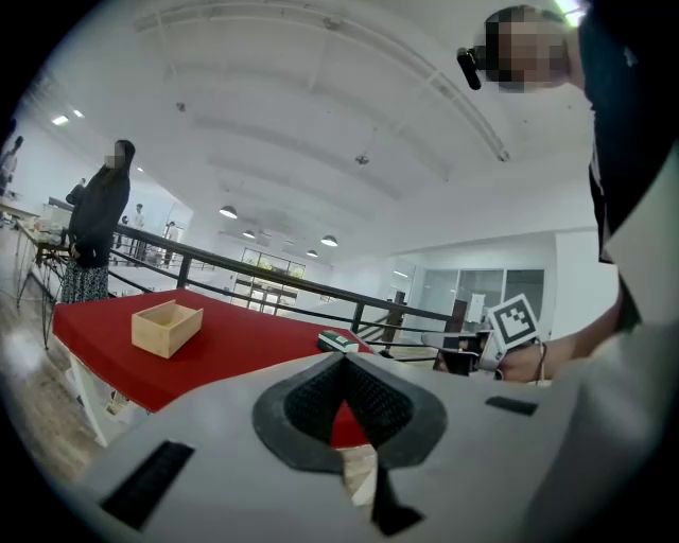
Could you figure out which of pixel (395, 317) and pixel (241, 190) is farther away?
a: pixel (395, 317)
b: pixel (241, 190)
b
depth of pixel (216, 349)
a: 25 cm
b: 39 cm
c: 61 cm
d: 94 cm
b
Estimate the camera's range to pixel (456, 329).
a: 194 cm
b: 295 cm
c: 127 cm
a
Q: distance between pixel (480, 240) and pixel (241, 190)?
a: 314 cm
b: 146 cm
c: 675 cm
c
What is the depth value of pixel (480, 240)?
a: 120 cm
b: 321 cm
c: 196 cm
c
